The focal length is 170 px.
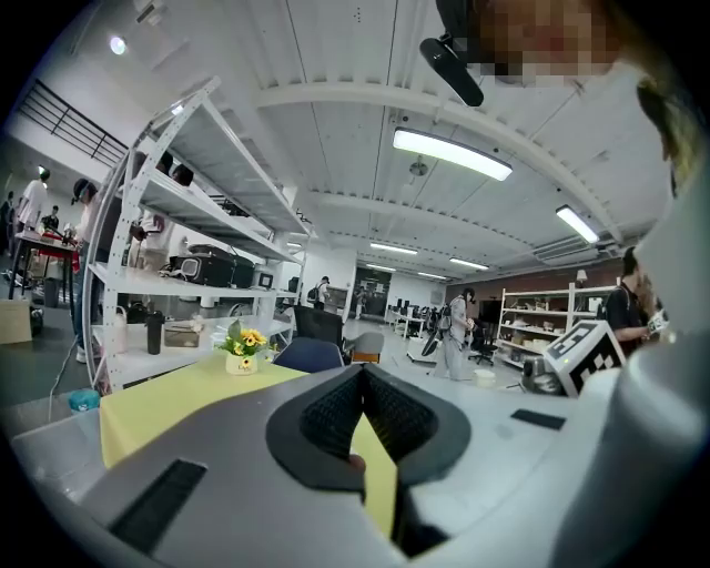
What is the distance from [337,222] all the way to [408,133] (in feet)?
10.340

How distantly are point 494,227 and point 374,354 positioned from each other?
3198 mm

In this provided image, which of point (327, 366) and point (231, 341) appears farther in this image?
point (327, 366)

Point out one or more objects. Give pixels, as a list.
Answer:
- apple (356,459)

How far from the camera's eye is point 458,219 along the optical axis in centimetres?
275.1

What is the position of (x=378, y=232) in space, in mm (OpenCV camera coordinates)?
(537, -1301, 4229)

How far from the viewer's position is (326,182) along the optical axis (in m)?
2.577

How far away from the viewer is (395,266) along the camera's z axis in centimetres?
495.2

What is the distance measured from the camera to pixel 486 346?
3.483 metres

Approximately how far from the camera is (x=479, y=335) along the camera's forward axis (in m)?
3.722

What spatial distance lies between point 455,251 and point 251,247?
15.183ft

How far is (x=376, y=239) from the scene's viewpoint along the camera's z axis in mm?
4734

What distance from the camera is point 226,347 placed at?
1.687 ft

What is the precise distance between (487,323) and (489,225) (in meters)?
2.955

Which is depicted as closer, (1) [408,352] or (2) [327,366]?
(2) [327,366]

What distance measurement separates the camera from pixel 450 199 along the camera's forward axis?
7.588ft

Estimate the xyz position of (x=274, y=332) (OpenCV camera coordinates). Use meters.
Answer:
(-0.900, 0.538, 1.661)

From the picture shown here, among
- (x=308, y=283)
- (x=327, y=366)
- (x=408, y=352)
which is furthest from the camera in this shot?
(x=308, y=283)
